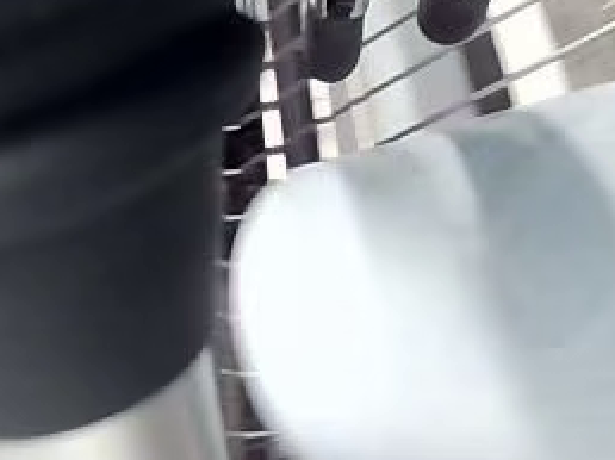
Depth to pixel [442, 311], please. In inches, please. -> approximately 4.0 inches
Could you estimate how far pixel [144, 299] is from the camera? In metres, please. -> approximately 0.061 metres
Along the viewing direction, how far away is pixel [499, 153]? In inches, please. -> approximately 4.1 inches
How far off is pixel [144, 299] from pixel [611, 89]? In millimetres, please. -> approximately 74 millimetres
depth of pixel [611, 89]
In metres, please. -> approximately 0.105 metres
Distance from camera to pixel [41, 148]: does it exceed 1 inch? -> yes
